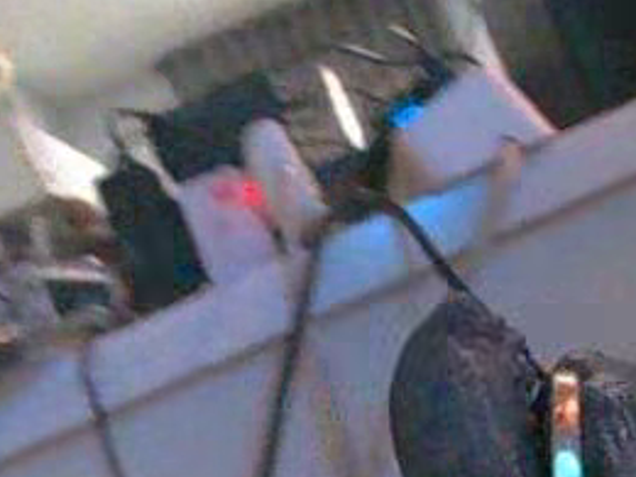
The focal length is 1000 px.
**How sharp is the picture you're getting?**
Blurry and grainy, with little fine detail.

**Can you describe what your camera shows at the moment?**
I see a tilted, blurry view of a pale ledge or table edge with a jumble of dark and light objects on it, including a red glow and a blue glow. Dark cables hang down over the front of the edge. A dark, rounded shape, probably part of a gripper, fills the lower right corner.

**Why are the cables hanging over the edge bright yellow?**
They aren't yellow; the cables hanging over the edge are dark.

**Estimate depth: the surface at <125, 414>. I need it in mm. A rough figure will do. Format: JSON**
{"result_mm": 515}

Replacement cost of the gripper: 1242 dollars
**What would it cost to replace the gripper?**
1242 dollars.

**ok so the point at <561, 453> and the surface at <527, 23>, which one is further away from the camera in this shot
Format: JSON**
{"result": "surface at <527, 23>"}

